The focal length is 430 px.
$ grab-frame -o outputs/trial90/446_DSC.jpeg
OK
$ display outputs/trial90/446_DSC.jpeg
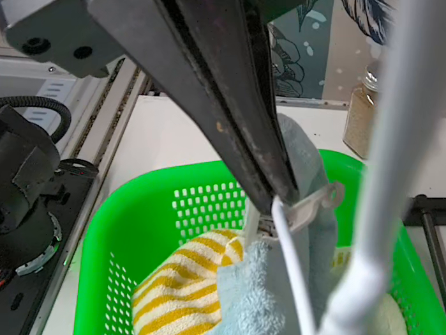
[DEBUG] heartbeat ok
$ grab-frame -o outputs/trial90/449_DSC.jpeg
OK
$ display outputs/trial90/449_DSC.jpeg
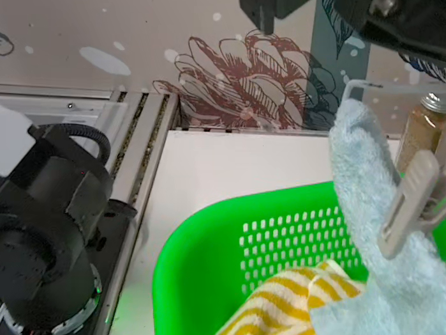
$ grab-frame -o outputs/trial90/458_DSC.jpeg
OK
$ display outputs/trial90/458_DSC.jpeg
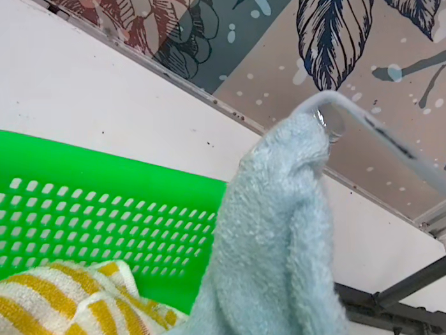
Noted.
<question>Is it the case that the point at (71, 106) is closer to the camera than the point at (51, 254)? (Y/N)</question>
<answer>N</answer>
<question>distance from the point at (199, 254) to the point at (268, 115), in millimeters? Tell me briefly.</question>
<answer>About 310 mm apart.</answer>
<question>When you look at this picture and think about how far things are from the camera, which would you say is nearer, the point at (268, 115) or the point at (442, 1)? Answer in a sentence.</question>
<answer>The point at (442, 1) is closest.</answer>
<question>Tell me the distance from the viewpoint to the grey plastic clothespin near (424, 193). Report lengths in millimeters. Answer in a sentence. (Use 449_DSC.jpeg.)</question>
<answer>I'd estimate 173 mm.</answer>
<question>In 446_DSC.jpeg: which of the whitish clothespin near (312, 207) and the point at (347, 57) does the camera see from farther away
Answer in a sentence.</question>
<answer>The point at (347, 57) is the farther one.</answer>
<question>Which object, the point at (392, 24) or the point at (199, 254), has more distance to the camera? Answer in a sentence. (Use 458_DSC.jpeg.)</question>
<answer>The point at (392, 24) sits farther back.</answer>
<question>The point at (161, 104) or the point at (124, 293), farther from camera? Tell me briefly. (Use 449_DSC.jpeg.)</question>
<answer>Farther: the point at (161, 104)</answer>
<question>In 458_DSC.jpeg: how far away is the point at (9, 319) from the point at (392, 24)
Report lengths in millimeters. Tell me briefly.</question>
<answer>Straight line: 452 mm.</answer>
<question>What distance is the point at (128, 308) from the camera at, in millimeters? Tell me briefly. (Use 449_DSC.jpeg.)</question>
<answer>Estimated at 409 mm.</answer>
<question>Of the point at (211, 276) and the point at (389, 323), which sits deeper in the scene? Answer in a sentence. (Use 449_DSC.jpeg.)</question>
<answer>The point at (211, 276), it's more distant.</answer>
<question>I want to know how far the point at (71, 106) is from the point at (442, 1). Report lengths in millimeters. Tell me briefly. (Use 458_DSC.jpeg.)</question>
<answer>About 405 mm apart.</answer>
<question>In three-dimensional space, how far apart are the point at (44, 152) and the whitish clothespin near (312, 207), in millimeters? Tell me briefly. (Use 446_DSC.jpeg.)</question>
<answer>About 324 mm apart.</answer>
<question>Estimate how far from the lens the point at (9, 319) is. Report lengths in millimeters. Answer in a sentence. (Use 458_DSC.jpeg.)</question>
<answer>Its depth is about 231 mm.</answer>
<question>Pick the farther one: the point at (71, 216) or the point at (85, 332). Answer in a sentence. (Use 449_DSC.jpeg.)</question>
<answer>I think the point at (85, 332).</answer>
